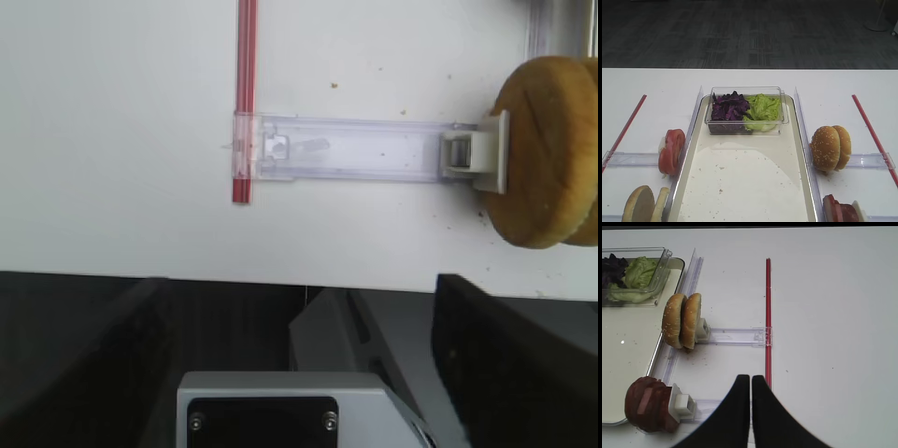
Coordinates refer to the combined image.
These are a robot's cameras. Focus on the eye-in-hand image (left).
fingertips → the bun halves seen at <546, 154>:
13.4 centimetres
